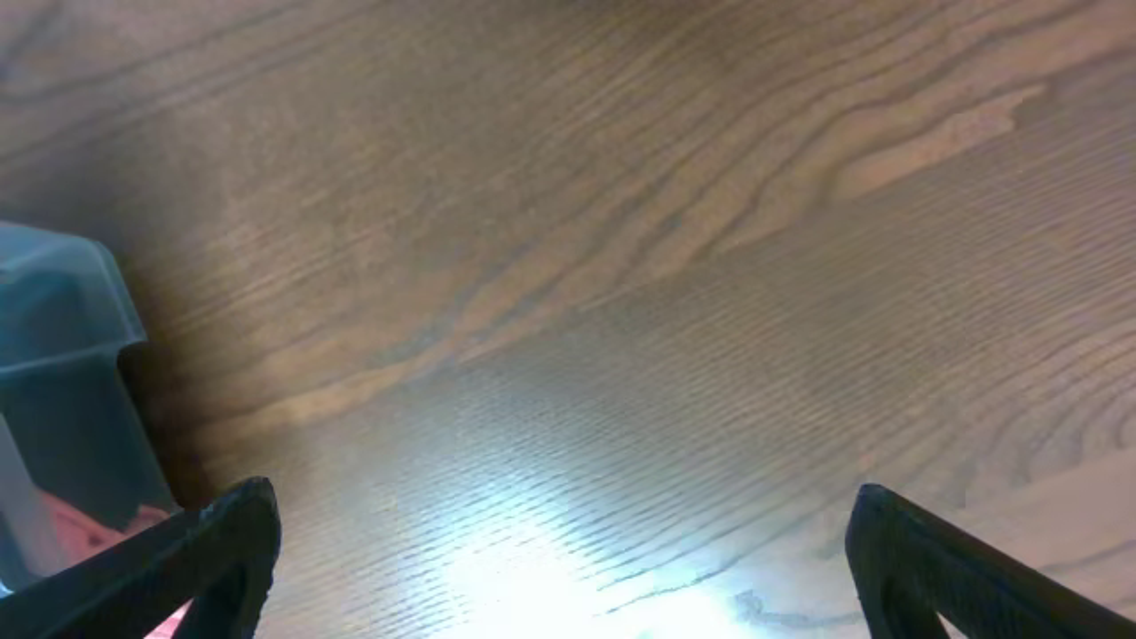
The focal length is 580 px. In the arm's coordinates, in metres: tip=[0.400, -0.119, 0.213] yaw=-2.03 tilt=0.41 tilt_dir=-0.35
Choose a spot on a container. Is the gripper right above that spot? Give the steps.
Container: pixel (63, 375)
Where the gripper would land: (583, 370)
Offset right in the image ~ -0.252 m
Offset up in the image ~ 0.000 m
Image right, in the arm's axes = (cos(yaw), sin(yaw)) = (cos(-2.03), sin(-2.03)) = (-0.443, -0.896)
Image up, in the arm's axes = (-sin(yaw), cos(yaw)) = (0.896, -0.443)
Move = offset right * image right + offset up * image up = -0.252 * (-0.443, -0.896) + 0.000 * (0.896, -0.443) = (0.112, 0.226) m
Target = tip + move = (0.400, -0.119) + (0.112, 0.226) = (0.512, 0.107) m
Distance to move = sqrt(0.112**2 + 0.226**2) = 0.252 m
Lined up (within 0.02 m)? 0.252 >= 0.02, so no
